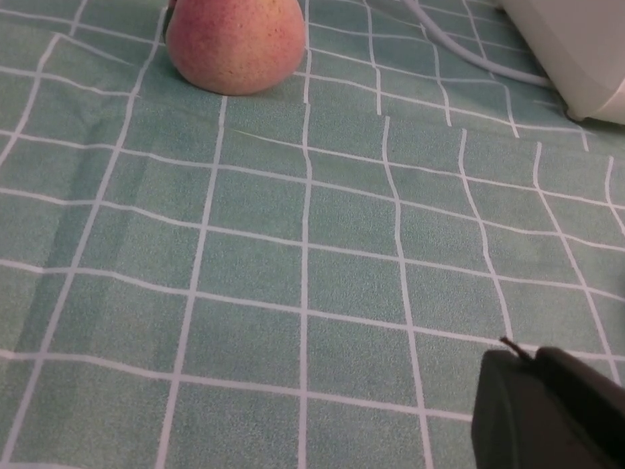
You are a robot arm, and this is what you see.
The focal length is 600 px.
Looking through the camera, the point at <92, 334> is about 8.6 in away.
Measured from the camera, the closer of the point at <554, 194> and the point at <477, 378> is the point at <477, 378>.
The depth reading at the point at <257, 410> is 8.6 in.
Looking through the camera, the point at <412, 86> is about 15.9 in away.
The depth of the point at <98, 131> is 11.4 in.
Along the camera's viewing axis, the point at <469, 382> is 10.3 in out.
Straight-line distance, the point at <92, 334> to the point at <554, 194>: 10.9 in.
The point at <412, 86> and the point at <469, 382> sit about 8.5 in from each other.
